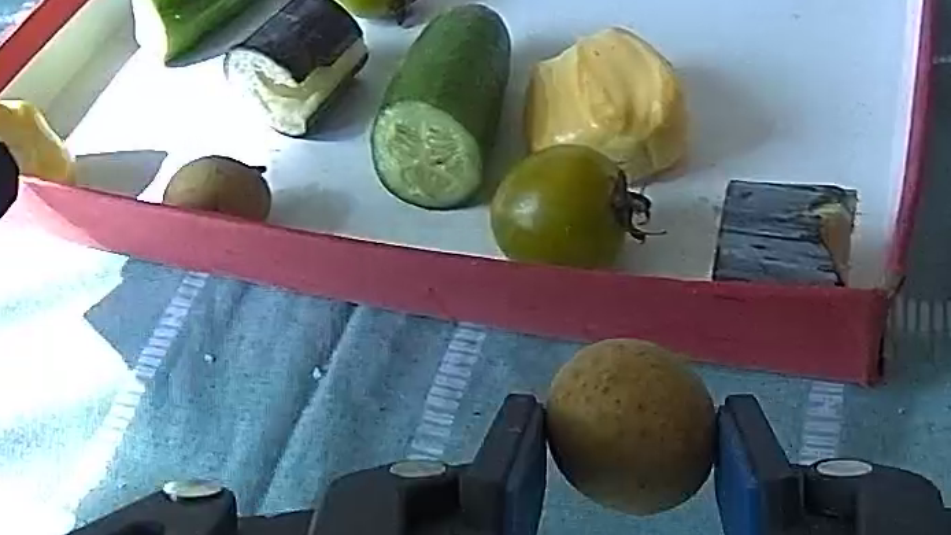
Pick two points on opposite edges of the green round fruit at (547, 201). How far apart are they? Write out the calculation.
Physical size ≈ 3.9 cm
Endpoints: (493, 196), (648, 213)
Size in the image = sqrt((648 - 493)^2 + (213 - 196)^2) = 156 px
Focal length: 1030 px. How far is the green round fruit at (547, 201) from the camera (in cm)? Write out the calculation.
Depth = focal length * physical size / size in the image = 1030 * 3.9 / 156 = 25.8 cm
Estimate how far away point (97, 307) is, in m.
0.274
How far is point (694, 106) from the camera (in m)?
0.308
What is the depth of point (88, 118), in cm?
33.7
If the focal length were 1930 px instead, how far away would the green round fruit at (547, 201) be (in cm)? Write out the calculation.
Depth = focal length * physical size / size in the image = 1930 * 3.9 / 156 = 48.2 cm
